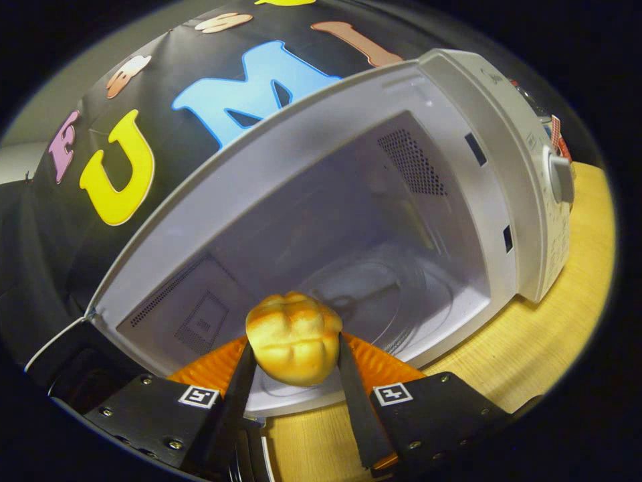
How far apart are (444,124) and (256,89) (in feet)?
1.490

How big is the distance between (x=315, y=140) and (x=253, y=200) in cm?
4.5

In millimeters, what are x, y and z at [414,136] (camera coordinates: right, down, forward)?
(62, -78, 118)

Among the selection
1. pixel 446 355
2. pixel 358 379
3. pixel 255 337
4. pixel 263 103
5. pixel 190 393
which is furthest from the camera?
pixel 263 103

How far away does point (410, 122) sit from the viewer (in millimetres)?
106

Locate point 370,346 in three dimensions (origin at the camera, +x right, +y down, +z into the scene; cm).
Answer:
(3.2, 7.4, 11.9)

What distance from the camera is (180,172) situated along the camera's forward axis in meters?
0.394

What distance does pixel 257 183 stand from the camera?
0.319ft

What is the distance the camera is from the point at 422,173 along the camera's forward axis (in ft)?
0.475

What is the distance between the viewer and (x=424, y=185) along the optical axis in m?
0.155

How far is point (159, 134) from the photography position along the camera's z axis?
35.9 centimetres

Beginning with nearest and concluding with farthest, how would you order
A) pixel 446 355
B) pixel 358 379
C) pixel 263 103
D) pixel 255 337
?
pixel 358 379 < pixel 255 337 < pixel 446 355 < pixel 263 103

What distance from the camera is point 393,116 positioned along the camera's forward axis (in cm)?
9.5

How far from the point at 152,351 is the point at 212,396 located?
11.8 centimetres

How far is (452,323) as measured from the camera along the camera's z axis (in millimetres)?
156

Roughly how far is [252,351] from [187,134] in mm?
508

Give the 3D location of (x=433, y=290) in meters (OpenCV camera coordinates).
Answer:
(0.119, 0.058, 0.203)

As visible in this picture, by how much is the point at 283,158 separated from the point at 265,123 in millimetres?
22

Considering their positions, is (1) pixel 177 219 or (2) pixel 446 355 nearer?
(1) pixel 177 219

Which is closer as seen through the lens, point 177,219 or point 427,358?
point 177,219

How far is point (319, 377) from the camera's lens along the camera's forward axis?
109mm

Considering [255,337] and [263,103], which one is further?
[263,103]

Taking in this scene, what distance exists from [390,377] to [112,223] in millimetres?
679
